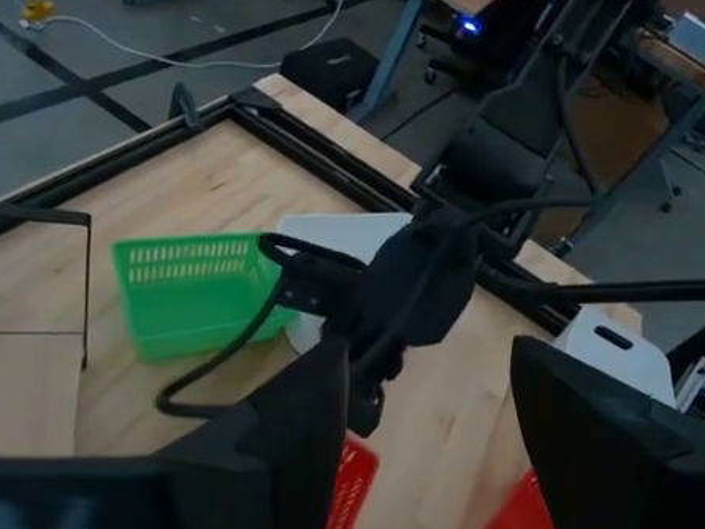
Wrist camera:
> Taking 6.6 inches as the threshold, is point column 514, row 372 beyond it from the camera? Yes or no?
No
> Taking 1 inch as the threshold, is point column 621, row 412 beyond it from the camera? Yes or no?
Yes
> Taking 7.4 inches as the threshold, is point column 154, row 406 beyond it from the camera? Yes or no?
Yes
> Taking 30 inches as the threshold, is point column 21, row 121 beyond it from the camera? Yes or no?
Yes
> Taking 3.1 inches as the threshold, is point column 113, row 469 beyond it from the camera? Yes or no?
No
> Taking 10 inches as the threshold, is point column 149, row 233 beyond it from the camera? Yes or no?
Yes
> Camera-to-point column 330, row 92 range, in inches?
Point column 330, row 92 sits about 92.7 inches away.
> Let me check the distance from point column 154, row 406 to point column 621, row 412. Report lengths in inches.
It comes to 17.7 inches.
